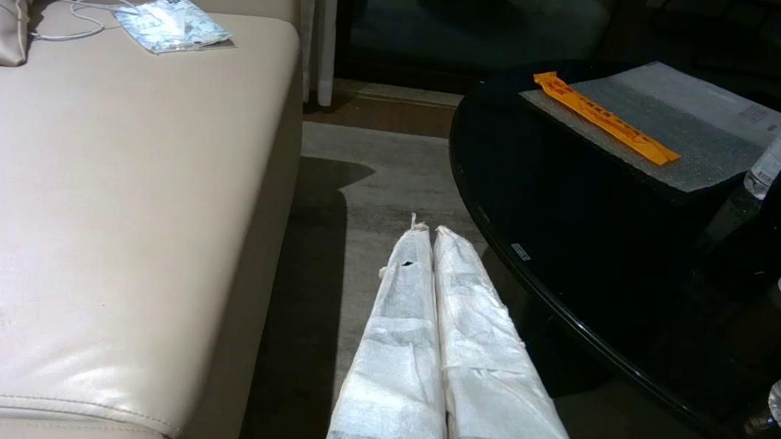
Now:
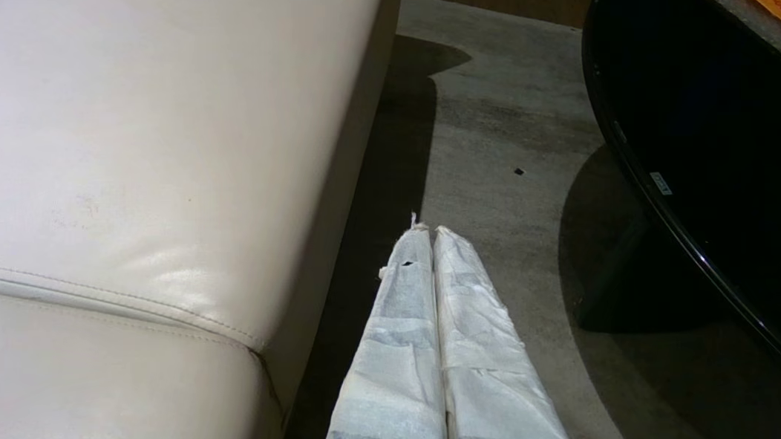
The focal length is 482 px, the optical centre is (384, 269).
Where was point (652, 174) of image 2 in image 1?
[513, 245]
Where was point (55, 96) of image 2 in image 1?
out of view
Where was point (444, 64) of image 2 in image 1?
[350, 179]
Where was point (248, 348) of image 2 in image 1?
[162, 435]
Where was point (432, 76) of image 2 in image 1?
[341, 189]
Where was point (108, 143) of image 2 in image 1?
[23, 263]
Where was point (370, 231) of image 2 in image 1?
[293, 333]
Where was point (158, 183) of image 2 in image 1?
[72, 294]
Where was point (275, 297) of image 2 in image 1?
[187, 384]
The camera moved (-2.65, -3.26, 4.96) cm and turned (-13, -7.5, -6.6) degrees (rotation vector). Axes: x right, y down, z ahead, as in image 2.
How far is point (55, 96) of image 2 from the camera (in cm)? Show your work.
Same point in image 1: out of view, so can't triangulate
Depth ~ 39.0 cm
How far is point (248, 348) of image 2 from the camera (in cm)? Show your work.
Same point in image 1: (162, 435)
Lens distortion: small
Corrected for the turn = (162, 435) rotated by (13, 7.5, 6.6) degrees = (232, 294)
Shift in y = 294 - 348 = -54 px
Pixels from centre = 294 - 269 = 25 px
Depth = (focal length * move down - pixels from centre * move ahead) / shift = (482 * (-3.26) - 25 * 4.96) / (-54) = (-1571.32 - 124) / (-54) = -1695.32 / (-54) = 31.4 cm
